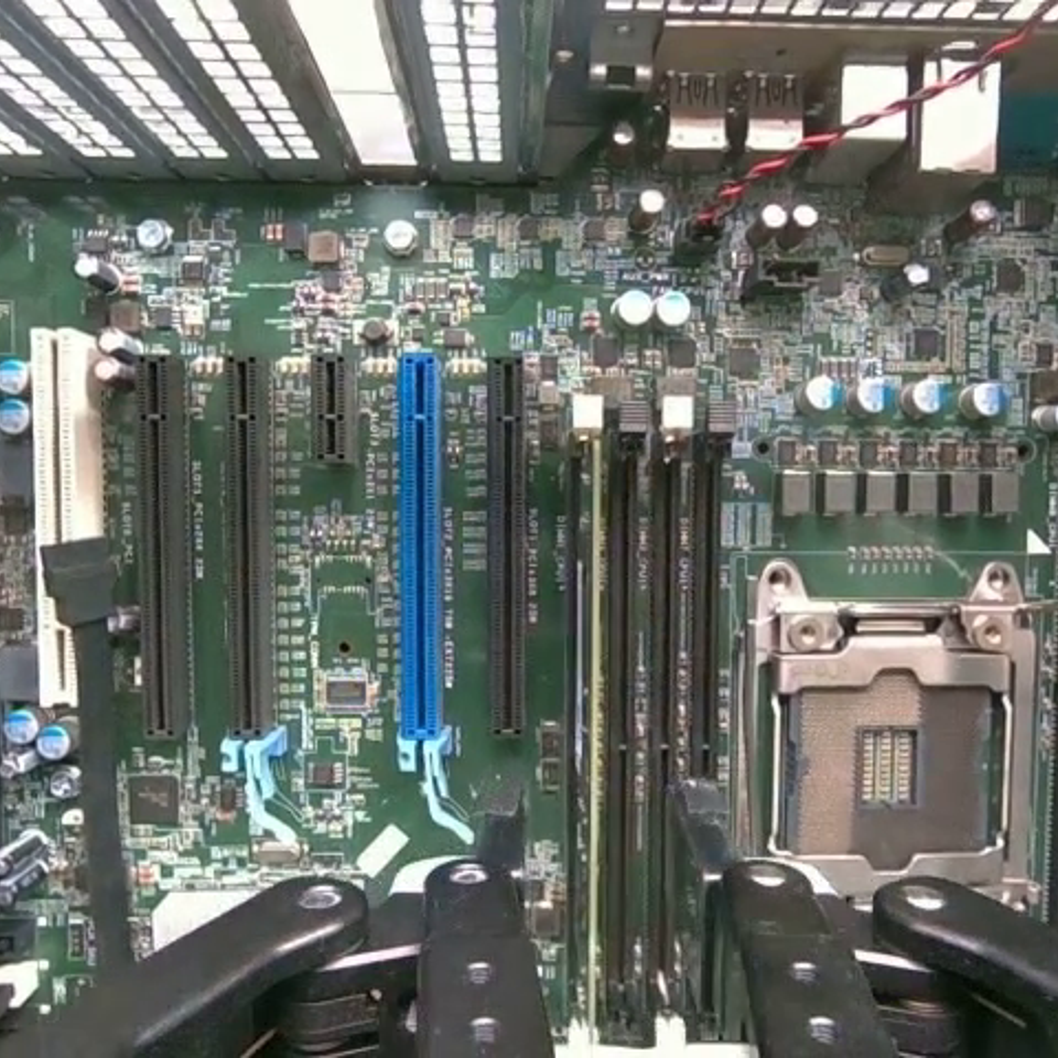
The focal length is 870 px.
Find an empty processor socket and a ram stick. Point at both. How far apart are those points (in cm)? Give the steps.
Empty processor socket: pixel (887, 750), depth ≈ 21.7 cm
Ram stick: pixel (596, 684), depth ≈ 21.0 cm
Gap across the image ≈ 7.6 cm
Depth gap = 21.7 - 21.0 = 0.7 cm
Straight-line distance = √(gap across the image² + depth gap²) = √(7.6² + 0.7²) = 7.6 cm
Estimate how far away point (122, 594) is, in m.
0.209
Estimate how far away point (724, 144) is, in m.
0.195
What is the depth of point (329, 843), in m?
0.215
